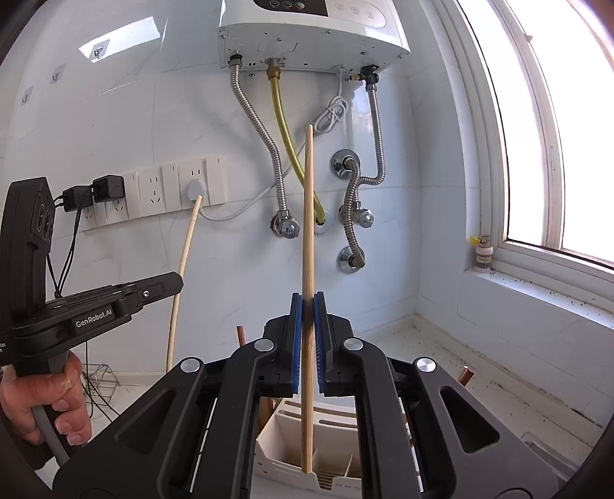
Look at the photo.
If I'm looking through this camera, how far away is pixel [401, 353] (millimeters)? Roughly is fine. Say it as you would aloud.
Five hundred fourteen millimetres.

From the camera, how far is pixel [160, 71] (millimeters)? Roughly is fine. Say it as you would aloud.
Three hundred nineteen millimetres.

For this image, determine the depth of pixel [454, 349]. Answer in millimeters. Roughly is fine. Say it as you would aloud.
Four hundred sixty millimetres.

